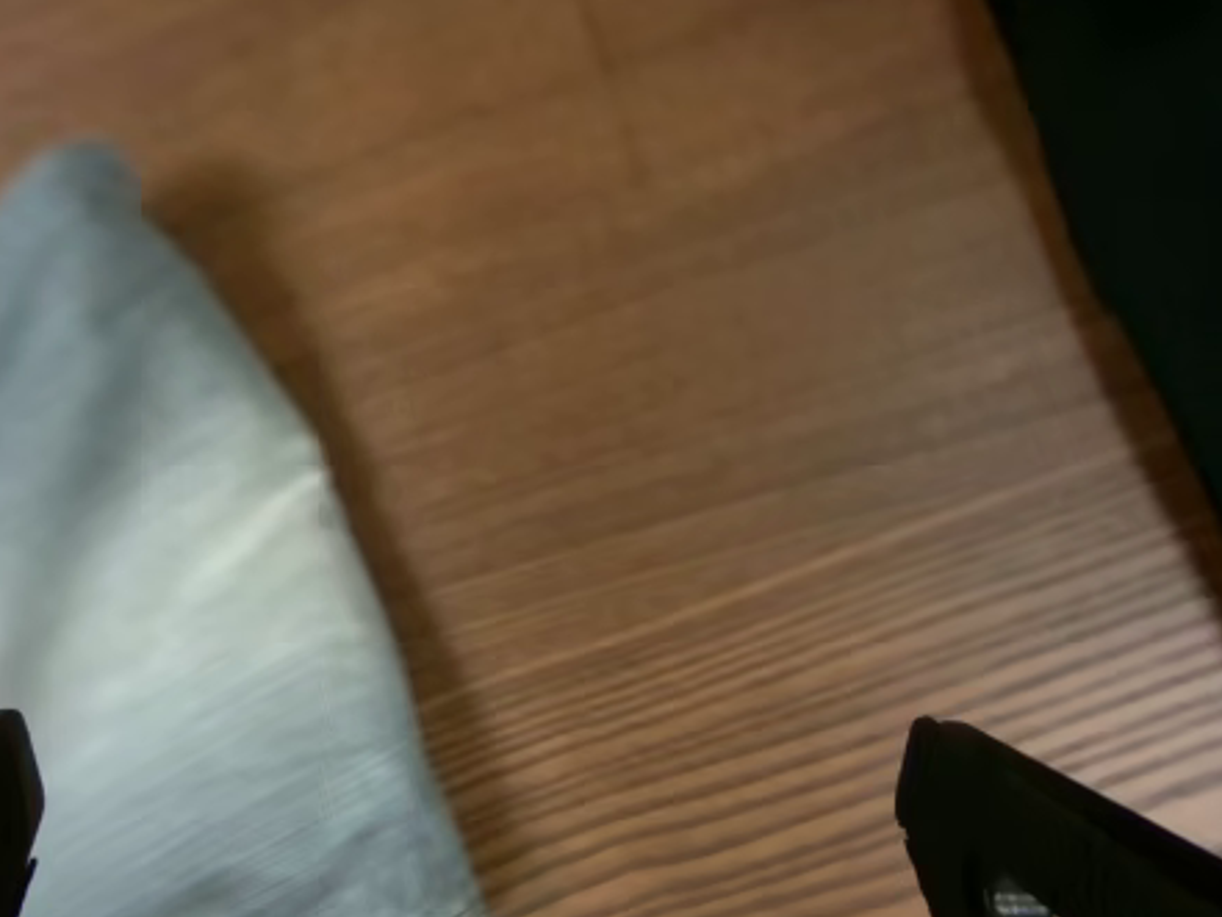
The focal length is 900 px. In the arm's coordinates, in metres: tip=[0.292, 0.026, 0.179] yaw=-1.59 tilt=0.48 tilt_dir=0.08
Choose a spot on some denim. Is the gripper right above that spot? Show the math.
Denim: pixel (26, 572)
Spot straight below the gripper: (520, 571)
Offset right in the image ≈ -0.143 m
Offset up in the image ≈ 0.000 m
Image right, in the arm's axes = (cos(yaw), sin(yaw)) = (cos(-1.59), sin(-1.59)) = (-0.019, -1.000)
Image up, in the arm's axes = (-sin(yaw), cos(yaw)) = (1.000, -0.019)
Move = offset right * image right + offset up * image up = -0.143 * (-0.019, -1.000) + 0.000 * (1.000, -0.019) = (0.003, 0.143) m
Target = tip + move = (0.292, 0.026) + (0.003, 0.143) = (0.295, 0.169) m
Length of the move = sqrt(0.003^2 + 0.143^2) = 0.143 m
Lined up (within 0.02 m)? 0.143 >= 0.02, so no
